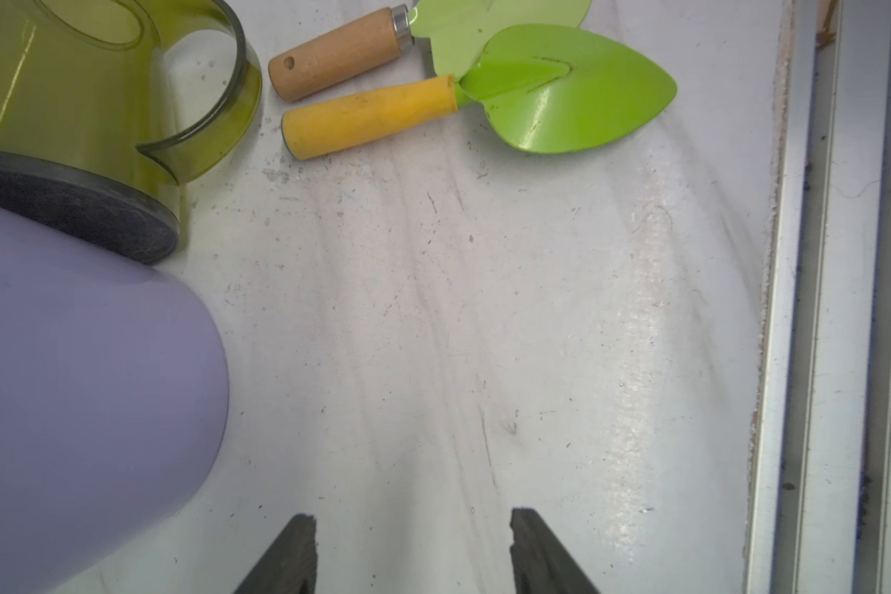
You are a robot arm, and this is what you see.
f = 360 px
**Question:** Does the wooden handle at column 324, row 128 sit sideways between the bright green trowel at column 566, row 90 and the image's right edge?
[A] yes [B] no
**Answer:** [B]

**Question:** Would it be false to say the wooden handle is to the left of the pale green trowel at column 459, row 25 from the camera's view?
[A] no [B] yes
**Answer:** [A]

**Question:** If the photo were a map with north at the top, would the wooden handle be north of the pale green trowel at column 459, row 25?
[A] no [B] yes
**Answer:** [A]

